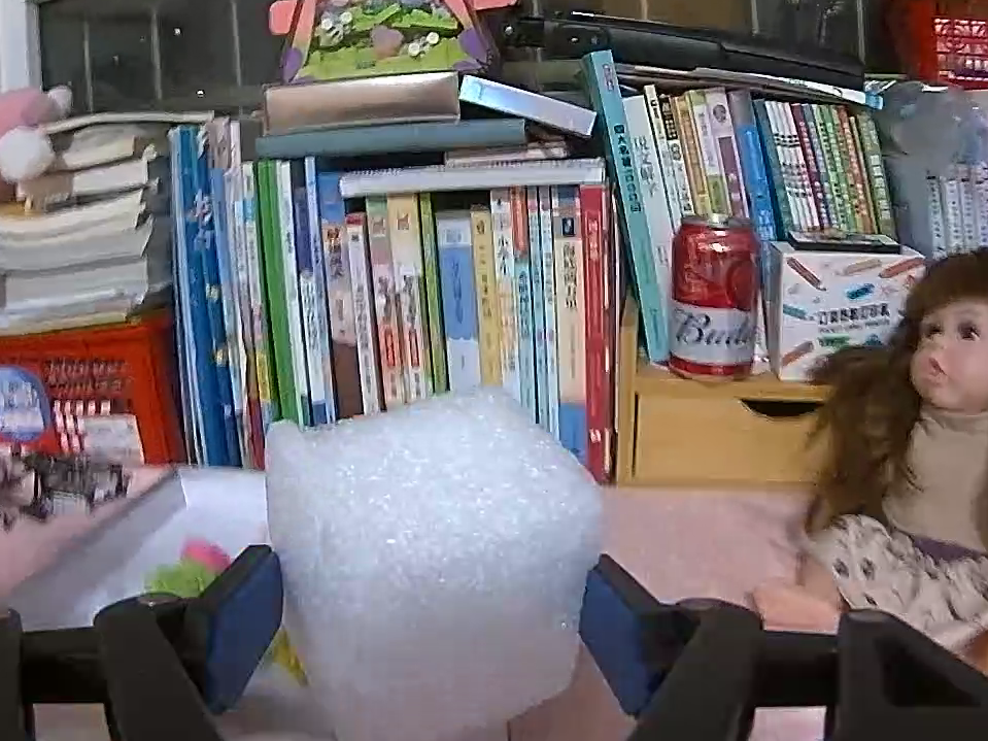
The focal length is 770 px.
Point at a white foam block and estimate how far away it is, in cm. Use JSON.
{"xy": [427, 559], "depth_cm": 12.0}
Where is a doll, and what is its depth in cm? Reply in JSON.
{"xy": [963, 466], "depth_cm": 35.6}
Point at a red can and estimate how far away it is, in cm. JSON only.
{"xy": [716, 311], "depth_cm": 50.8}
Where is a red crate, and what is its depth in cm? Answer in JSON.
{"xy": [44, 382], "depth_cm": 65.0}
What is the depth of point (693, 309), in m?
0.517
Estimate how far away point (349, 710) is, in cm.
12.9
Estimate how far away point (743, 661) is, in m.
0.077
